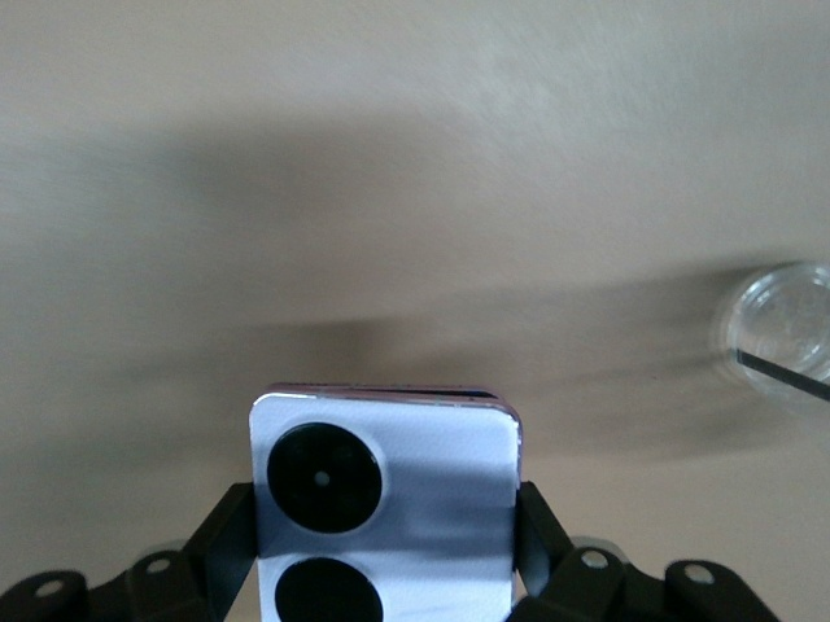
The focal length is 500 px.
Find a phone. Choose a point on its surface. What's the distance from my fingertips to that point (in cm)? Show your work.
Where the fingertips would meet: pixel (385, 495), depth ≈ 16.4 cm
Phone: pixel (387, 485), depth ≈ 13.1 cm
Ahead = object depth - fingertip depth = 13.1 - 16.4 = -3.3 cm
Right of the fingertips ≈ 0.3 cm
Down from the fingertips ≈ -1.5 cm
Straight-line distance = sqrt(ahead^2 + right^2 + down^2) = sqrt((-3.3)^2 + 0.3^2 + (-1.5)^2) = 3.6 cm
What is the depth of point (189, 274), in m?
0.208
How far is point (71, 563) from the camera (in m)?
0.256
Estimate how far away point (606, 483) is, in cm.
25.3
